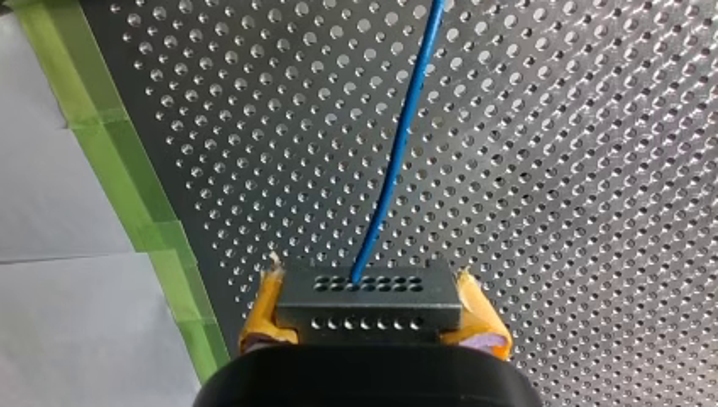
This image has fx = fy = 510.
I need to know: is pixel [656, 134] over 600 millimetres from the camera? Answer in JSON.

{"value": false}

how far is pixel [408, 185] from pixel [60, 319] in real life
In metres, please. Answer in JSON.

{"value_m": 0.375}

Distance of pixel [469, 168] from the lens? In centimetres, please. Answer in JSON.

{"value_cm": 41.1}

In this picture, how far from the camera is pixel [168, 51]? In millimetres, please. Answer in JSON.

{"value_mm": 376}

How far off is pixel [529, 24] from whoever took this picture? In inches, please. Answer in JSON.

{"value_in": 14.0}

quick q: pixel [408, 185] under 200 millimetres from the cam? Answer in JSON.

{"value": false}

